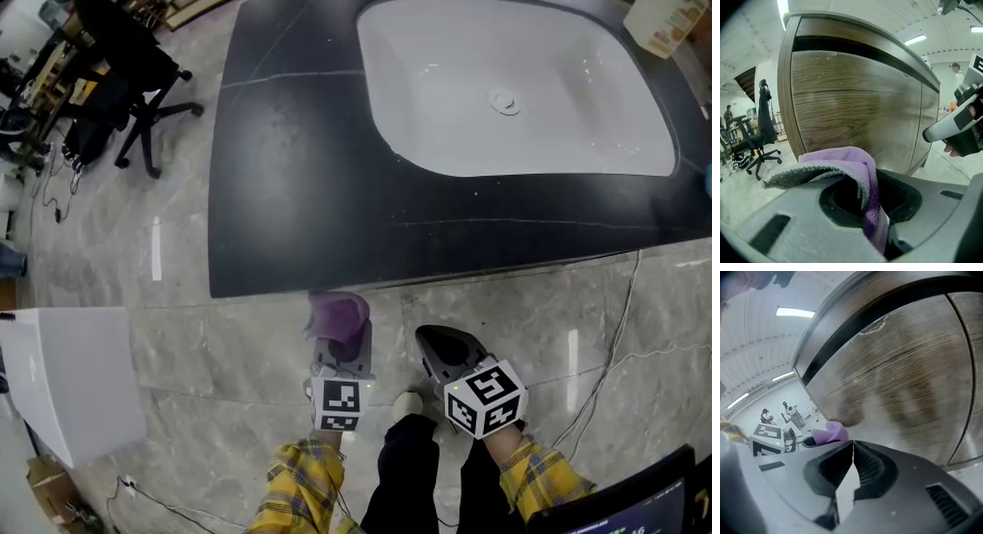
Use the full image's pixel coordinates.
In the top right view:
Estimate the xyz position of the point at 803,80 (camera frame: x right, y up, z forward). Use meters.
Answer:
(-0.065, 0.065, 0.085)

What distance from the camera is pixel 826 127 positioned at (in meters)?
0.116

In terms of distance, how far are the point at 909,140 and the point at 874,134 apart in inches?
7.46

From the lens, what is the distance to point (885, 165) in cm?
21.3

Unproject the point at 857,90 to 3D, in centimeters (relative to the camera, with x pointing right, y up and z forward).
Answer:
(0.8, 6.7, 11.7)

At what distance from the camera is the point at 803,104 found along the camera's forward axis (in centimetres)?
9.4

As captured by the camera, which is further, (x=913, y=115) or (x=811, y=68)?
(x=913, y=115)

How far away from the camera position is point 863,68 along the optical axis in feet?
0.358

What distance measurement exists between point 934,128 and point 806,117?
184 mm

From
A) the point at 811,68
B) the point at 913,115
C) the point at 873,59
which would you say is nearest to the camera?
the point at 811,68

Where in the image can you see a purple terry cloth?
[853, 159]

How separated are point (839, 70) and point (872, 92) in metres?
0.066

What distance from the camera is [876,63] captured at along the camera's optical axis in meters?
0.114

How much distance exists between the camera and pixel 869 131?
0.494 ft

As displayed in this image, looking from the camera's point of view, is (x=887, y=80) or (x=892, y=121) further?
(x=892, y=121)

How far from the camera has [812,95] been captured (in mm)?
95

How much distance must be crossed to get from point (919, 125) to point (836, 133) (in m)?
0.324

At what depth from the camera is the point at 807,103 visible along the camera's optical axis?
0.312 ft
